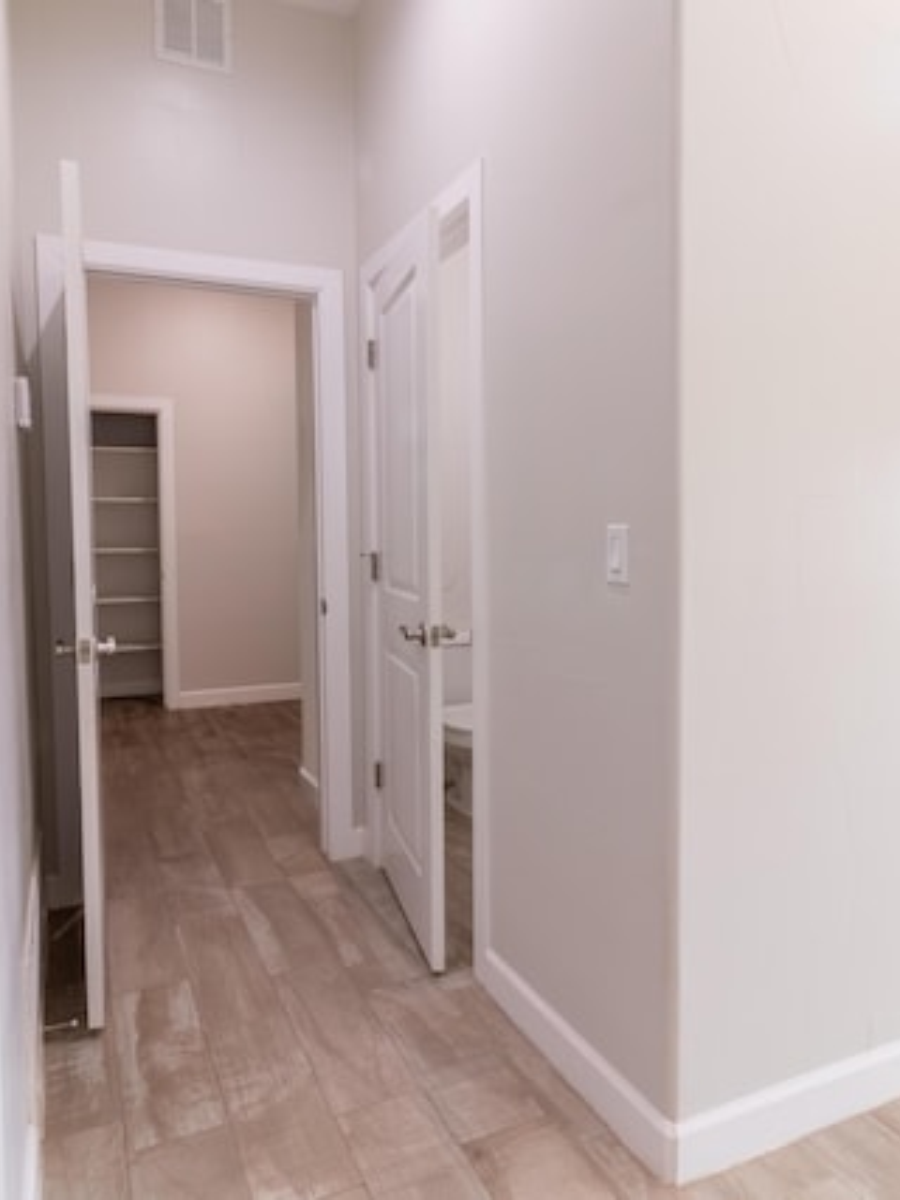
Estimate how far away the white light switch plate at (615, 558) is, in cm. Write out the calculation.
Opposite edges: (617, 522), (617, 585)
True size ≈ 12.8 cm
Size in pixels = 585 − 522 = 63 px
Focal length ≈ 820 px
Depth = focal length × true size / size in pixels = 820 × 12.8 / 63 = 166.6 cm
